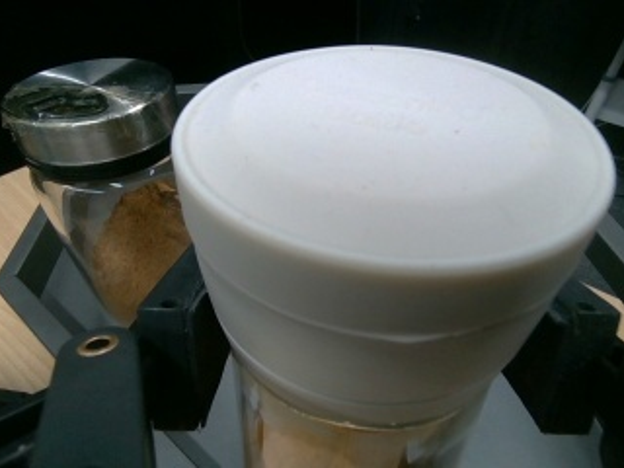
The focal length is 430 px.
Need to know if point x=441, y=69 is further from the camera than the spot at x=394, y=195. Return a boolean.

true

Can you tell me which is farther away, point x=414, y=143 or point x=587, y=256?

point x=587, y=256

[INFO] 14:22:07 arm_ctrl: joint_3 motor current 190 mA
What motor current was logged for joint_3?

190 mA

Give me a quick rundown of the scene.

A clear container with a large white top sits between black gripper parts in the foreground. Behind it on the left is a clear jar of brown powder with a silver top. There's a light wood-look surface and a dark background.

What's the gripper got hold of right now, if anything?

It looks to have a clear container with a big white top between its black jaws.

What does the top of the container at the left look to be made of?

It looks like shiny brushed metal, probably steel.

